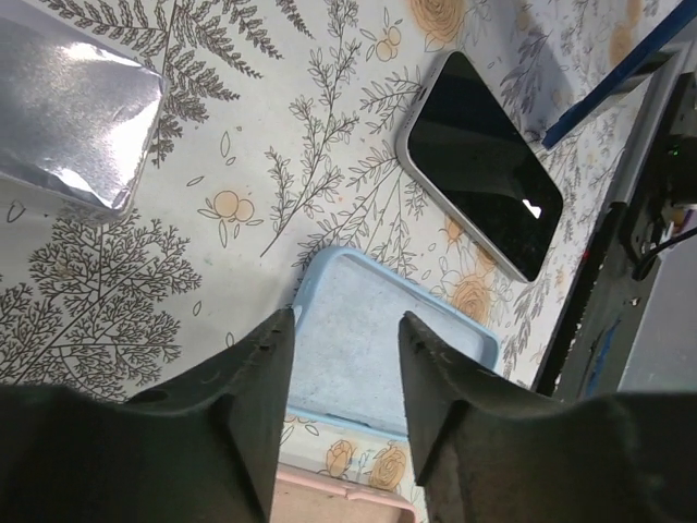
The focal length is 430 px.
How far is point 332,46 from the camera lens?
18.1 centimetres

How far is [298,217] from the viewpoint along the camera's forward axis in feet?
0.594

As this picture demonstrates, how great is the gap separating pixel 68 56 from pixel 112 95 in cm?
1.0

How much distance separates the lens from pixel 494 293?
0.276 meters

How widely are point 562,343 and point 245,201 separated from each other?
0.304 metres

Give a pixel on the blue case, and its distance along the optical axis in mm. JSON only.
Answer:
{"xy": [349, 292], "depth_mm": 201}

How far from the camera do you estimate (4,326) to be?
12.5 centimetres

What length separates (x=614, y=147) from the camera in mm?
356

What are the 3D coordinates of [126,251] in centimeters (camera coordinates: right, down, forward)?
(-7.5, -0.5, 14.3)

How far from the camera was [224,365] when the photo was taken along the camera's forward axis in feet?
0.305

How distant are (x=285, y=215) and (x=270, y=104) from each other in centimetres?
4.4

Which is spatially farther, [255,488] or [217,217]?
[217,217]

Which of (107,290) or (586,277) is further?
(586,277)

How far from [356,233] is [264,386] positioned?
11.1cm

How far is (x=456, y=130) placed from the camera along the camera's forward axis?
223 mm

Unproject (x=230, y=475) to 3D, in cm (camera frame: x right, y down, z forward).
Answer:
(-2.1, 3.8, 7.6)

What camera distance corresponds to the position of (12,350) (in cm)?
12.7

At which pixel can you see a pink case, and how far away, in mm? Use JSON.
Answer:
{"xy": [339, 496], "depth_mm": 210}

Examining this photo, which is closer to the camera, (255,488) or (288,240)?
(255,488)
